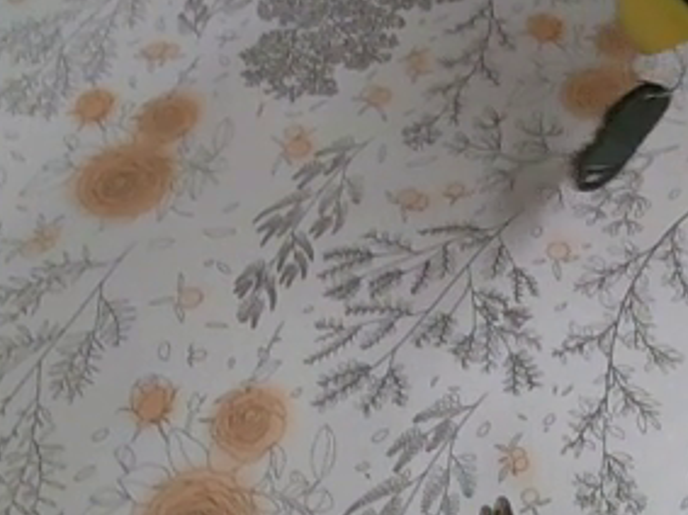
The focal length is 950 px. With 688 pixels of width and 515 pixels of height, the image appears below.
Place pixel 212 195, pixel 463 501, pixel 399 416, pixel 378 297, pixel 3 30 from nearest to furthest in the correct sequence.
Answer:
pixel 463 501
pixel 399 416
pixel 378 297
pixel 212 195
pixel 3 30

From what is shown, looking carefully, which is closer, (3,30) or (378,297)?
(378,297)

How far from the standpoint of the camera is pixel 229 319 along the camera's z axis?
1.246ft

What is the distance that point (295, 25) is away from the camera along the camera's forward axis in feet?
1.618

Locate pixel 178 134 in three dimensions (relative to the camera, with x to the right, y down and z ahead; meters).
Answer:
(-0.074, -0.056, 0.453)

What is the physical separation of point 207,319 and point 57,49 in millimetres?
200

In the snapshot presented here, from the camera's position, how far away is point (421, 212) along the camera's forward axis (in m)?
0.402

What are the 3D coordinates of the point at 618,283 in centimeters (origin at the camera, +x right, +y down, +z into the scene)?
(10.8, 1.0, 36.3)

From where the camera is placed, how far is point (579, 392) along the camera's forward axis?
1.101ft

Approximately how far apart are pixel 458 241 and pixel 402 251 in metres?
0.023

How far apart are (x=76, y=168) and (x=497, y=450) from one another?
236 mm

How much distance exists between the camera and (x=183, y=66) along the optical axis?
0.484 metres

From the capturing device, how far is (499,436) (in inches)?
12.96

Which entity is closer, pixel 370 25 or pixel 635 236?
pixel 635 236

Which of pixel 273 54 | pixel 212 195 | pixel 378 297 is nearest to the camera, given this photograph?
pixel 378 297

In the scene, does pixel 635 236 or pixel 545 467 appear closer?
pixel 545 467

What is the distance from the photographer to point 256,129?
1.468ft

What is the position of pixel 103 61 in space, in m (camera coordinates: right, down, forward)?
(-0.117, -0.096, 0.495)

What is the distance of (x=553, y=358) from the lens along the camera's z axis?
347mm

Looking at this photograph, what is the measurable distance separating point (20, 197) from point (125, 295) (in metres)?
0.080

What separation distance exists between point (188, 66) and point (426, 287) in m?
0.185

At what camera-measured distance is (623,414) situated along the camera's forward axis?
327 mm

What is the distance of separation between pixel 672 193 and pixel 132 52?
27.5 cm
